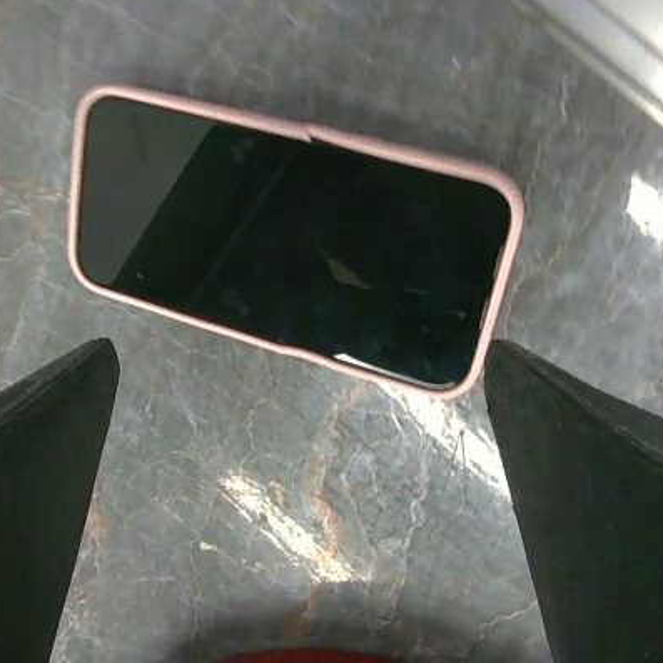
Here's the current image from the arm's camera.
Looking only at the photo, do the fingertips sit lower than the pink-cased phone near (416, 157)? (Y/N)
Y
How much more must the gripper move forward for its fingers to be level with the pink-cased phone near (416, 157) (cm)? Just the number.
6.6
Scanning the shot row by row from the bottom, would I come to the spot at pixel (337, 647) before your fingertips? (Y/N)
Y
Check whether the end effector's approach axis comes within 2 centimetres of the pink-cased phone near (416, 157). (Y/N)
N
